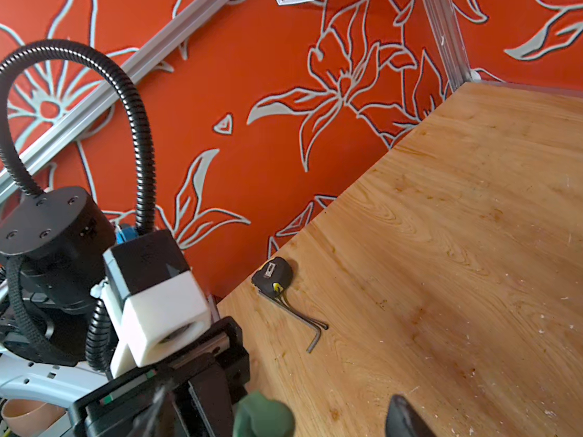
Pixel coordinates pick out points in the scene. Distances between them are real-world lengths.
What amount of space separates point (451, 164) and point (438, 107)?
0.644 ft

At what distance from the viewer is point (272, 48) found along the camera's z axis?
64.6cm

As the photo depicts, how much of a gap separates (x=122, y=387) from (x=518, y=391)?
391 mm

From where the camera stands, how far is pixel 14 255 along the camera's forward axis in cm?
19.4

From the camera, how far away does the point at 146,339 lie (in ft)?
0.459

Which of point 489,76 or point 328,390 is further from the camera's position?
point 489,76

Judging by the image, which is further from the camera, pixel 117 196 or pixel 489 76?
pixel 489 76

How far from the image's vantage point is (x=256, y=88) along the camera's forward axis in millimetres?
662

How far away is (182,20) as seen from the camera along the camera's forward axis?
549mm

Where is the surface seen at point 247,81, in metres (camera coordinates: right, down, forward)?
(-0.084, -0.239, 0.650)

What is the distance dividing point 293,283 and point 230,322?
0.440m

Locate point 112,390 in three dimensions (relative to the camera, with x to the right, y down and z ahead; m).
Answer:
(-0.098, 0.088, 0.190)

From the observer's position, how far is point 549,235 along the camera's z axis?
0.468 m

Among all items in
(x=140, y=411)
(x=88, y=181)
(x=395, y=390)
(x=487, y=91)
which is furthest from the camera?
(x=487, y=91)

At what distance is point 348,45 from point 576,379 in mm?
607

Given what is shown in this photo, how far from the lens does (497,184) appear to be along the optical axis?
56.4cm

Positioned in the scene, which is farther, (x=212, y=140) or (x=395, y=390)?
(x=212, y=140)

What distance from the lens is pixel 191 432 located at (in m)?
0.208

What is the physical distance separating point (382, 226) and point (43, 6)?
622mm

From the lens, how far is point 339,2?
0.663m

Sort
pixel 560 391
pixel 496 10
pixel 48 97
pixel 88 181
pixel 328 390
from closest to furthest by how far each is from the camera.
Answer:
1. pixel 560 391
2. pixel 328 390
3. pixel 48 97
4. pixel 88 181
5. pixel 496 10

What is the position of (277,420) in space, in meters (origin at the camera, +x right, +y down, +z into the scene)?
(-0.004, 0.046, 0.086)

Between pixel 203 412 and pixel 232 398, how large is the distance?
0.050 m
